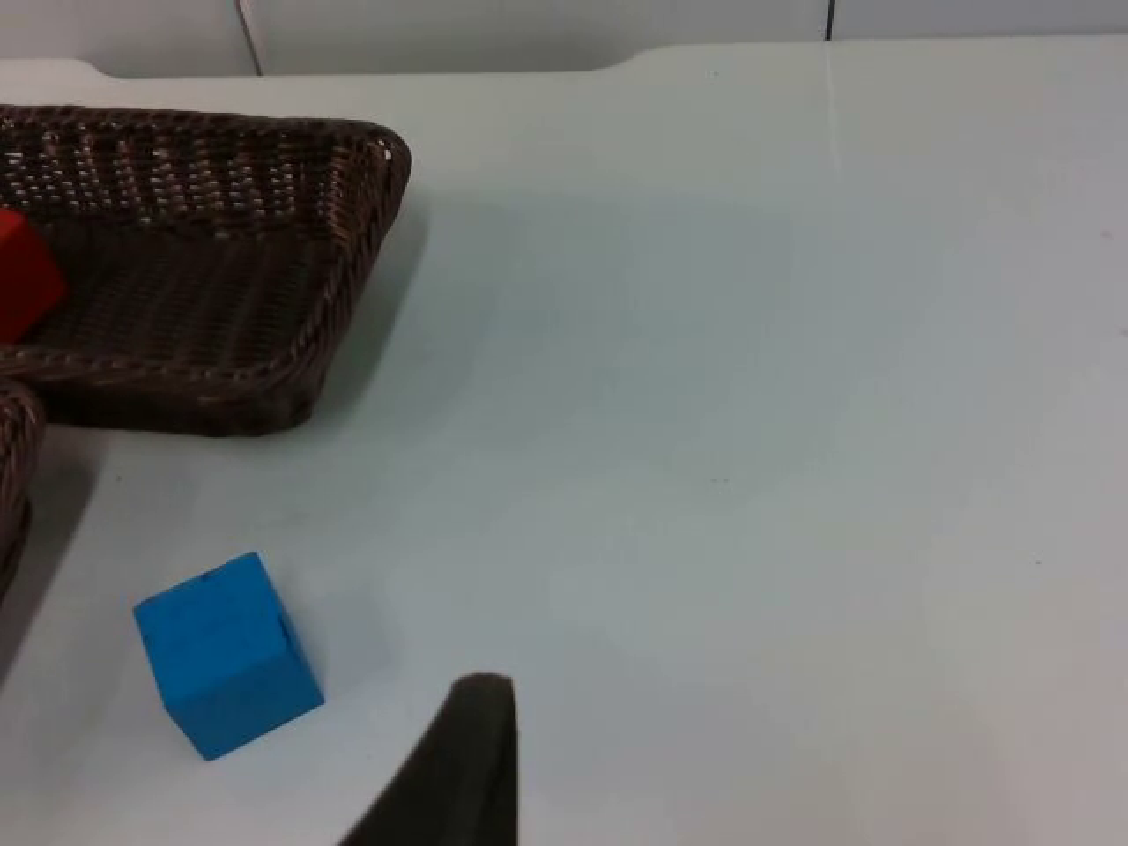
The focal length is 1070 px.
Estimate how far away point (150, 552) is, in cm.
48.4
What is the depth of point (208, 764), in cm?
41.7
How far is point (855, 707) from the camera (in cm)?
41.0
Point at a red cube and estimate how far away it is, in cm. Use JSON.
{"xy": [32, 286], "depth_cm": 55.5}
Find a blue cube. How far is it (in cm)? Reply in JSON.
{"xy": [233, 674], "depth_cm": 38.9}
